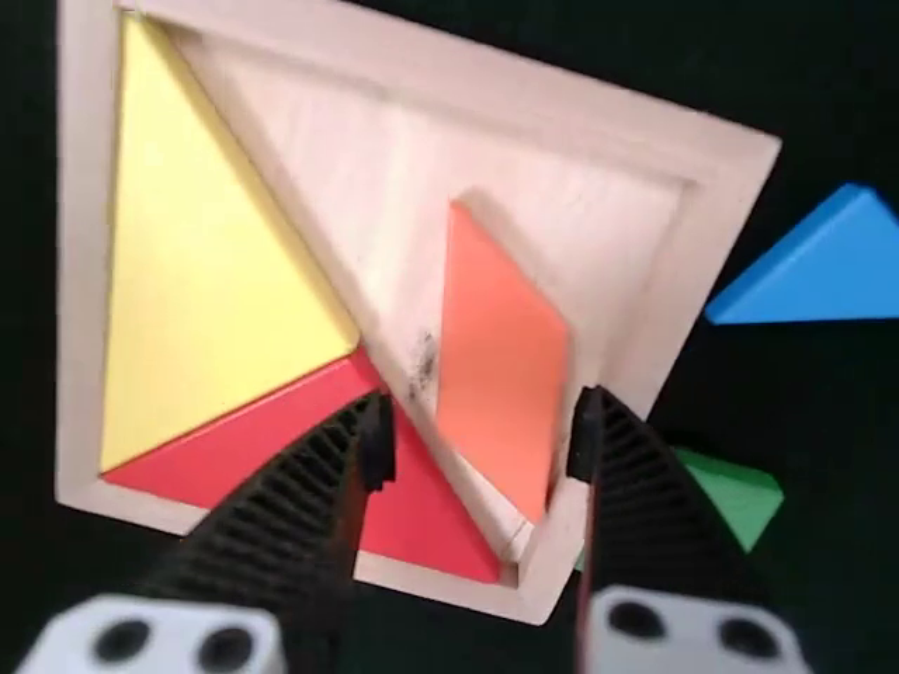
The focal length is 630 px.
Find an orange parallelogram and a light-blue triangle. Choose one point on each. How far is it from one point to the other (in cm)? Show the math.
Orange parallelogram: at (499, 365), depth ≈ 12.9 cm
Light-blue triangle: at (815, 268), depth ≈ 11.4 cm
Offset in the image plane ≈ 5.9 cm
Depth offset = 12.9 - 11.4 = 1.5 cm
Total distance = √(offset in the image plane² + depth offset²) = √(5.9² + 1.5²) = 6.1 cm
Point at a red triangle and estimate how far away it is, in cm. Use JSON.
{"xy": [423, 527], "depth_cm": 14.7}
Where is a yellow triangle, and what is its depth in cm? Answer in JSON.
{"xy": [212, 295], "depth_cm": 12.5}
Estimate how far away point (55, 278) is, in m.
0.13
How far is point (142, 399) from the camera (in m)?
0.14
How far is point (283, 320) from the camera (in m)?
0.13
